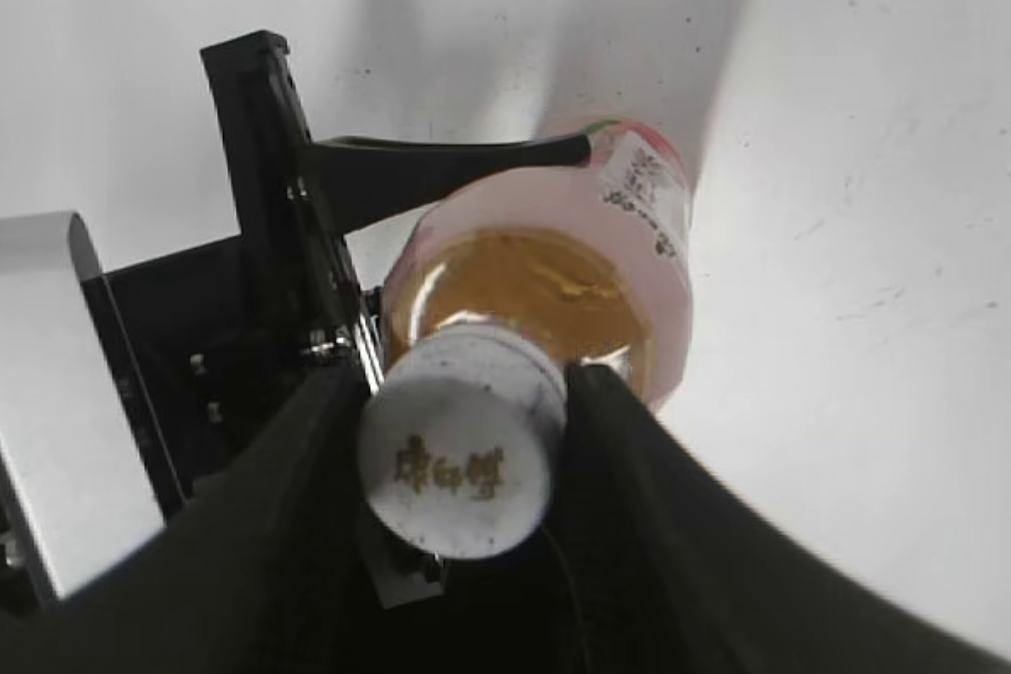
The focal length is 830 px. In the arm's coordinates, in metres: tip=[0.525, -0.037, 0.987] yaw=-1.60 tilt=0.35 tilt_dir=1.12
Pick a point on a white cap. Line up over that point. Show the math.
White cap: at (459, 464)
Spot straight below the gripper: (463, 429)
Gap right in the image ≈ 0.004 m
Gap up in the image ≈ 0.003 m
Image right, in the arm's axes = (cos(yaw), sin(yaw)) = (cos(-1.60), sin(-1.60)) = (-0.029, -1.000)
Image up, in the arm's axes = (-sin(yaw), cos(yaw)) = (1.000, -0.029)
Move = gap right * image right + gap up * image up = 0.004 * (-0.029, -1.000) + 0.003 * (1.000, -0.029) = (0.003, -0.004) m
Target = tip + move = (0.525, -0.037) + (0.003, -0.004) = (0.528, -0.041) m
Length of the move = sqrt(0.003^2 + (-0.004)^2) = 0.005 m
Lined up already (within 0.02 m)? 0.005 < 0.02, so yes
